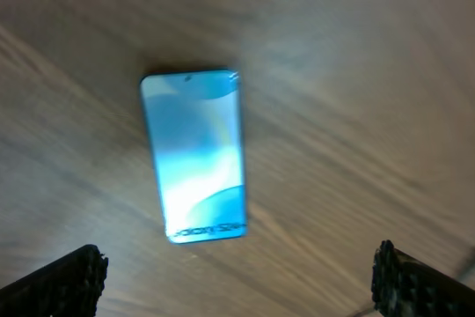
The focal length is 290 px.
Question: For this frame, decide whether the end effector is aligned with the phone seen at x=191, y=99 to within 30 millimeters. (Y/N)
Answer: N

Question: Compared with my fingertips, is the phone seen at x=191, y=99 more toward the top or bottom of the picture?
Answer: top

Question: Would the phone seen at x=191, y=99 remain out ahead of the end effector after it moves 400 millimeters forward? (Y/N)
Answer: N

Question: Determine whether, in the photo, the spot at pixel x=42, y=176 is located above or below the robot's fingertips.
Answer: above

